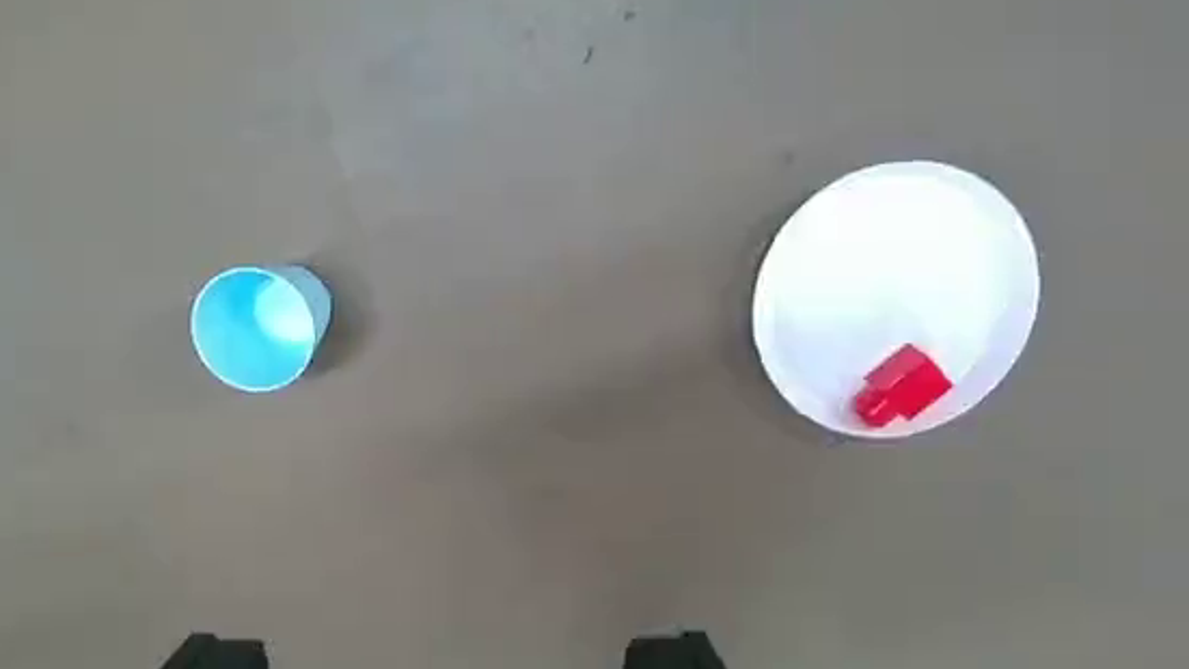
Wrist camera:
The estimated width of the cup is 8 centimetres.
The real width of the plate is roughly 19 centimetres.
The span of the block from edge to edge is 4 centimetres.
